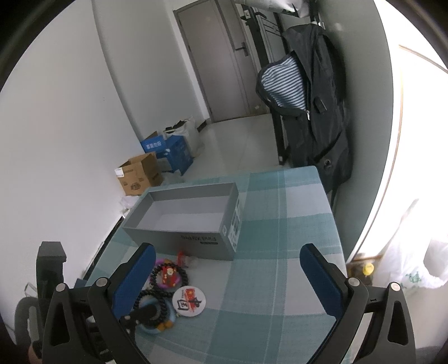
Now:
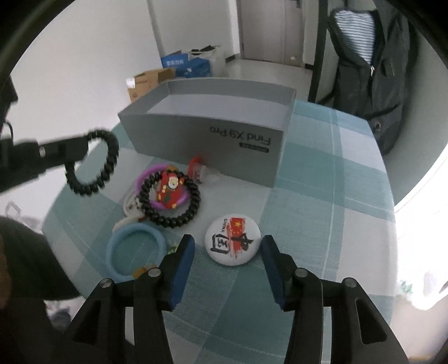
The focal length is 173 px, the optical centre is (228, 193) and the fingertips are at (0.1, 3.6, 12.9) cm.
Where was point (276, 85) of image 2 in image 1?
[220, 183]
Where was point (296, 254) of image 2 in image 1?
[251, 301]
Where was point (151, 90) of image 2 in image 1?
[140, 202]
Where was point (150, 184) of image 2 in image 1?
[156, 274]
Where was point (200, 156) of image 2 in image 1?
[183, 250]
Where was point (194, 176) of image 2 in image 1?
[182, 264]
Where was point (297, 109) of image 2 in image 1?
[251, 185]
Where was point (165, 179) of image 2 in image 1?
[165, 270]
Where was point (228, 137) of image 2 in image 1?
[193, 240]
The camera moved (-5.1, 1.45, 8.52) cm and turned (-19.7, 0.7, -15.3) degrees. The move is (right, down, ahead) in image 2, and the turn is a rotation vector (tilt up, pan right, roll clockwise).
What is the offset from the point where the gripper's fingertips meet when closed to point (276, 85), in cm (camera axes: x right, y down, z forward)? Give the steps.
In image 1: (220, 183)
Lens distortion: too large to triangulate
Depth by eye ≈ 15.7 cm
Right of the camera ≈ 5.2 cm
Down from the camera ≈ -11.9 cm
Offset = (right, down, depth) − fingertips = (5.2, -11.9, 15.7) − (0.1, 3.6, 12.9) = (5.1, -15.5, 2.8) cm
Between the fingers? no
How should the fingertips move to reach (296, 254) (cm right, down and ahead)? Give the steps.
In image 1: (251, 301)
Lens distortion: too large to triangulate
Depth by eye ≈ 11.8 cm
Right of the camera ≈ 5.1 cm
Down from the camera ≈ 4.6 cm
Offset = (right, down, depth) − fingertips = (5.1, 4.6, 11.8) − (0.1, 3.6, 12.9) = (5.0, 1.0, -1.1) cm
Between the fingers? no
